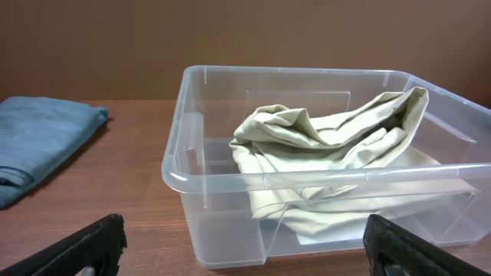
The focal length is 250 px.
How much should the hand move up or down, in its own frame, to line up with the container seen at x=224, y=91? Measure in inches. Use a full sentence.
For the arm to point straight at the container seen at x=224, y=91, its up/down shift in the gripper's frame is 1.5 in down.
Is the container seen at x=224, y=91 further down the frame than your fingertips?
Nope.
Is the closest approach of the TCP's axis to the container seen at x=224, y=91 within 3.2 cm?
nope
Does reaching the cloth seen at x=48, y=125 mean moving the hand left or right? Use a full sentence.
Compared with the jaws, the cloth seen at x=48, y=125 is off to the left.
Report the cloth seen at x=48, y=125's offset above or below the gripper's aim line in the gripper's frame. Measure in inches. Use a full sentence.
The gripper's vertical error to the cloth seen at x=48, y=125, expressed in its own frame, is 3.1 in down.
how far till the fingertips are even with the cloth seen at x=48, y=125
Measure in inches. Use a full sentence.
The approach depth from the fingertips to the cloth seen at x=48, y=125 is about 11.2 in.
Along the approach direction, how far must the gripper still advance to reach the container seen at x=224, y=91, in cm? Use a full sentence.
The remaining forward travel before the fingers are even with the container seen at x=224, y=91 is 33.0 cm.
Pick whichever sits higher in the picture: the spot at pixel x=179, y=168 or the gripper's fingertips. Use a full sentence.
In the picture, the spot at pixel x=179, y=168 appears higher than the gripper's fingertips.
